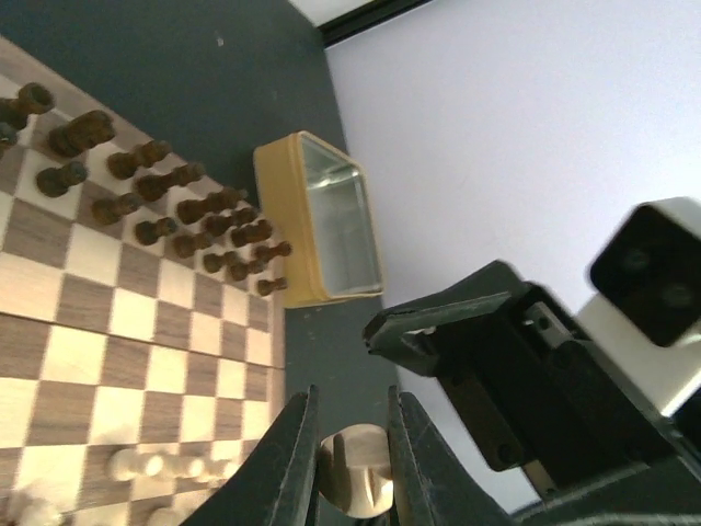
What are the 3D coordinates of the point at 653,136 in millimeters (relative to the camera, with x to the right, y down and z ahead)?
(433, -186, 612)

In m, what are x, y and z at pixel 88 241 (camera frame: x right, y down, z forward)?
(-0.150, -0.014, 0.243)

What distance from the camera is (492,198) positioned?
70.3cm

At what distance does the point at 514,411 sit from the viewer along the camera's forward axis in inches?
7.54

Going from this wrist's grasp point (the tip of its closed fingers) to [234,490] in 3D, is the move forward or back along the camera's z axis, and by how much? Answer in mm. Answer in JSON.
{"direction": "back", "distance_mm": 41}

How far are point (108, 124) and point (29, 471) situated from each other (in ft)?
0.573

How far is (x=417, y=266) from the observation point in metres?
0.756

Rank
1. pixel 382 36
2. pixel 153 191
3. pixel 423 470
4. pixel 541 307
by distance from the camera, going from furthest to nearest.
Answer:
pixel 382 36
pixel 153 191
pixel 541 307
pixel 423 470

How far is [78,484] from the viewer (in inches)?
8.36

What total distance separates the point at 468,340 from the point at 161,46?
35.2 cm

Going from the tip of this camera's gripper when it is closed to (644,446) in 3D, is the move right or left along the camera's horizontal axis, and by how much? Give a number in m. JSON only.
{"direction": "right", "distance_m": 0.101}

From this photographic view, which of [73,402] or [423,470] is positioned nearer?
[423,470]

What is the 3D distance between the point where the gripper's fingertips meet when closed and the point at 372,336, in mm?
57

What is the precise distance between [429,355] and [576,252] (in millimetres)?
569

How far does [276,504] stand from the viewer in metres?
0.060

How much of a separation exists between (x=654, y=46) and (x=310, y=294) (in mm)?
605

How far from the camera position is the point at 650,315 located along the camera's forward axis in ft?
0.520

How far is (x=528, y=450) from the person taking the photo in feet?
0.597

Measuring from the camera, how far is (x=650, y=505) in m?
0.122

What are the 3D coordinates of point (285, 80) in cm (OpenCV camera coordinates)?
(-8.9, -24.6, 56.9)

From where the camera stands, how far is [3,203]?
8.16 inches

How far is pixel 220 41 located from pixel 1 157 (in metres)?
0.304

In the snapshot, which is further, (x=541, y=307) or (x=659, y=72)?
(x=659, y=72)

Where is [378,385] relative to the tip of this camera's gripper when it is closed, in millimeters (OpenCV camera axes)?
(38, 144, 545)

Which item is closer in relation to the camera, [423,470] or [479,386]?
[423,470]

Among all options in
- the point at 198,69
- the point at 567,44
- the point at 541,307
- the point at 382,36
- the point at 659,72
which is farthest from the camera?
the point at 382,36

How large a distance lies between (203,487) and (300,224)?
0.809 feet
